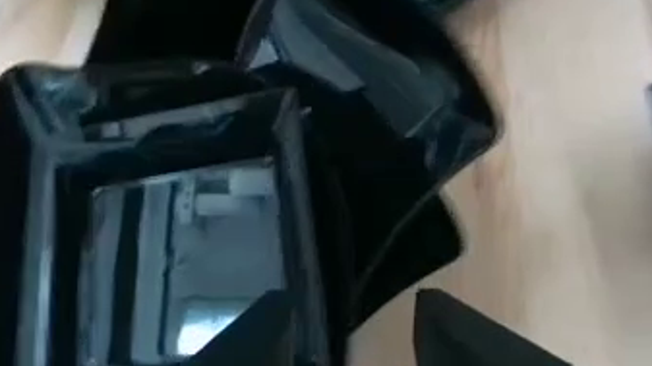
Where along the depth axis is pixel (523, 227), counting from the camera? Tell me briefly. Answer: The scene depth at pixel (523, 227) is 17.2 centimeters.
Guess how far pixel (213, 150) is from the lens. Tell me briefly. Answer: The scene depth at pixel (213, 150) is 11.9 centimeters.
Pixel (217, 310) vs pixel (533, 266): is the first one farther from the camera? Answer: No
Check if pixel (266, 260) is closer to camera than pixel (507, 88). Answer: Yes
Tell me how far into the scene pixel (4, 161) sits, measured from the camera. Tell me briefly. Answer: Measured from the camera, pixel (4, 161) is 11.9 centimeters away.
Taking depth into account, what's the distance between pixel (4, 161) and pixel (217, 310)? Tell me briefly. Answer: Pixel (4, 161) and pixel (217, 310) sit about 5.2 centimeters from each other.
